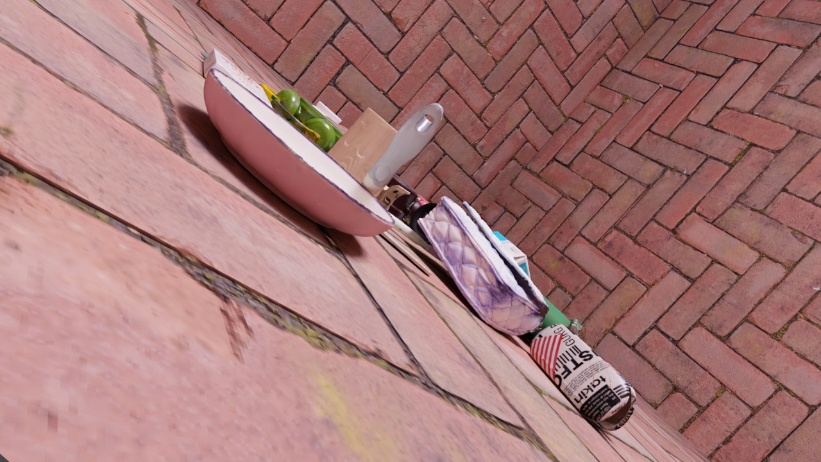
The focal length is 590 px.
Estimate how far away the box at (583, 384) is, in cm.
72.8
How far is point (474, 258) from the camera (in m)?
0.756
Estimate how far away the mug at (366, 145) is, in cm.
75.3
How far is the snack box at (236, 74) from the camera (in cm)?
78.0
